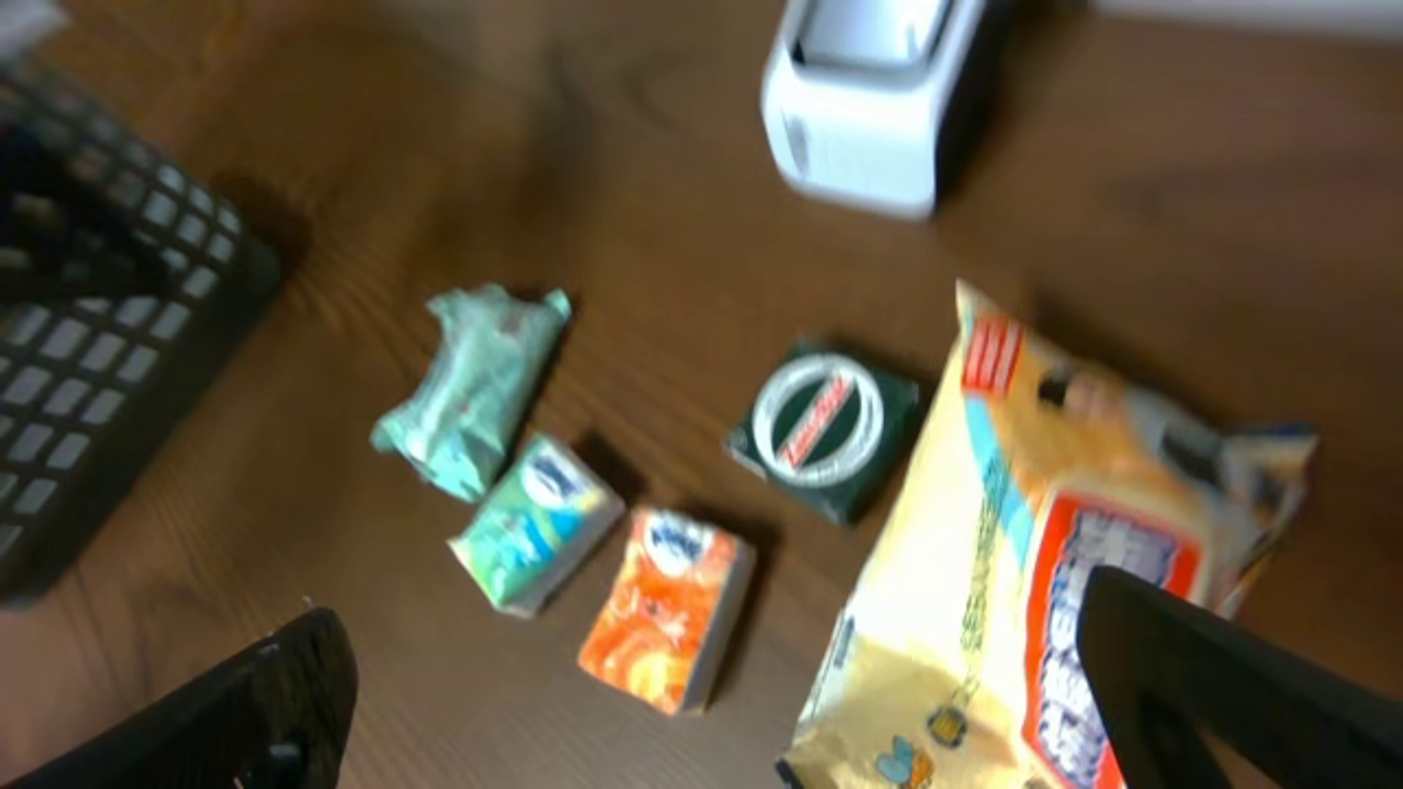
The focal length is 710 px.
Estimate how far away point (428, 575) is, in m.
0.382
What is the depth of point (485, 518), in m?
0.335
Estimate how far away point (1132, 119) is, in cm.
32.2
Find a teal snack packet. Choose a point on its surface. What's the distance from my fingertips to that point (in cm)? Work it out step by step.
Where the fingertips would meet: at (693, 652), depth ≈ 9.5 cm
Teal snack packet: at (450, 428), depth ≈ 37.0 cm
Forward = object depth − fingertip depth = 37.0 − 9.5 = 27.5 cm
Right of the fingertips ≈ -12.7 cm
Down from the fingertips ≈ -1.5 cm
Distance = √(forward² + right² + down²) = √(27.5² + (-12.7)² + (-1.5)²) = 30.3 cm
